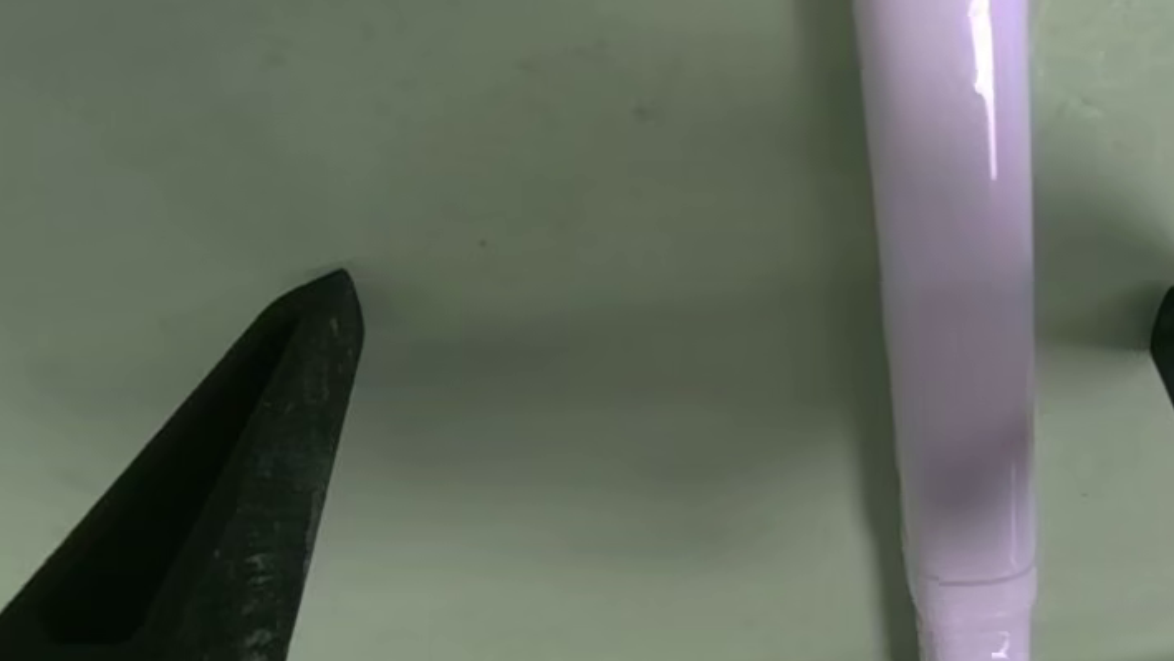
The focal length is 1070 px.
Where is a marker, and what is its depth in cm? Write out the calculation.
Position in the image: (947, 249)
Endpoints: (880, 262), (1032, 253)
Apparent size = √((1032 − 880)² + (262 − 253)²) = 152 px
Physical size ≈ 1.5 cm
Depth = focal length × physical size ÷ apparent size = 1070 × 1.5 ÷ 152 = 10.6 cm
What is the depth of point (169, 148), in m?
0.117
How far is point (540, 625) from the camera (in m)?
0.149
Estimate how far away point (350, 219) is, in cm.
12.0
